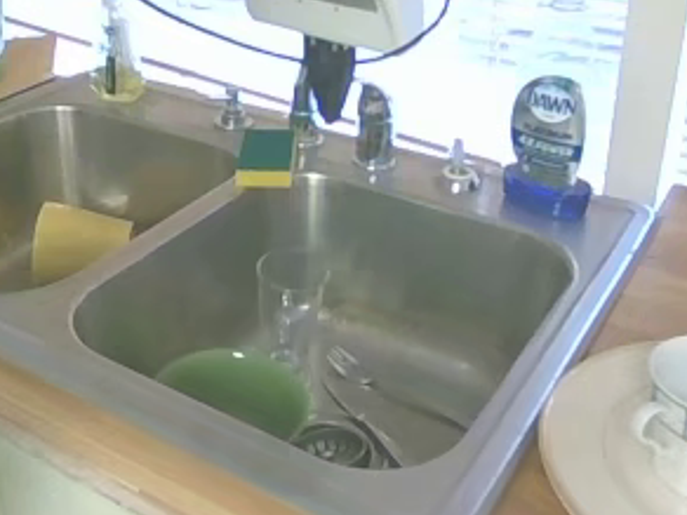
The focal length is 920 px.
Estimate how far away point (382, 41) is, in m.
0.838
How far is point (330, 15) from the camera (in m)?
0.871
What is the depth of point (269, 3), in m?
0.924
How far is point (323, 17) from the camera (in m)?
0.879
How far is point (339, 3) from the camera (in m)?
0.858
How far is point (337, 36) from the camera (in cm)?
87.5
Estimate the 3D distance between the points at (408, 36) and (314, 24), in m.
0.105
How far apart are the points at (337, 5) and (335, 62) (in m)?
0.063
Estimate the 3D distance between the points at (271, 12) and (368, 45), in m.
0.123
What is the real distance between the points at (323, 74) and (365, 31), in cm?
8.5
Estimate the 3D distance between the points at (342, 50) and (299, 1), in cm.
6.3
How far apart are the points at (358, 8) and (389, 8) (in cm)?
4.1
